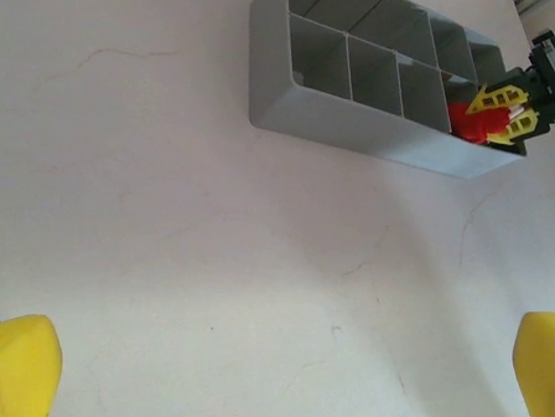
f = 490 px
Question: From the wrist camera, does the tray seen at column 341, row 96 show up left or right of the gripper?
Answer: right

Question: How far is it, along the gripper's heading, from the fingertips to the tray seen at column 341, row 96? [mm]
Answer: roughly 353 millimeters

